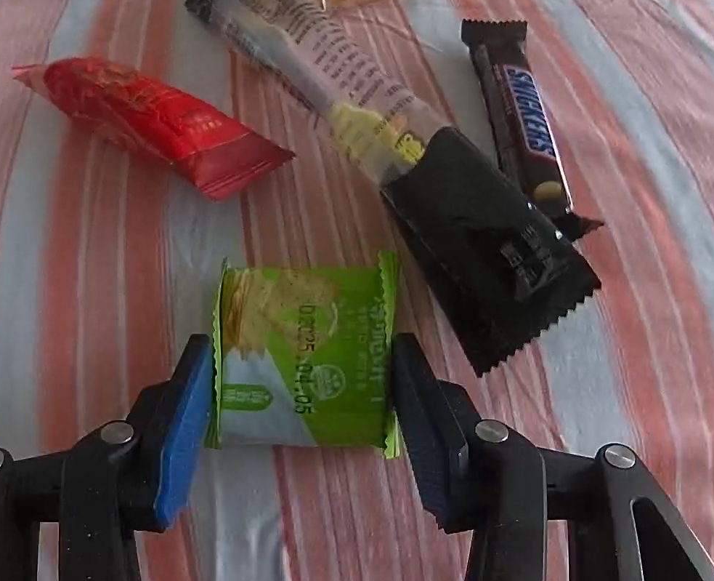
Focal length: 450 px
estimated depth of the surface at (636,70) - 0.176 metres.
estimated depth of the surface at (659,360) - 0.131 metres.
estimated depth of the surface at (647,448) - 0.121 metres.
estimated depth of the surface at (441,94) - 0.165 metres.
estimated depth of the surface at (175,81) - 0.166 metres.
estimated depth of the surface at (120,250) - 0.140 metres.
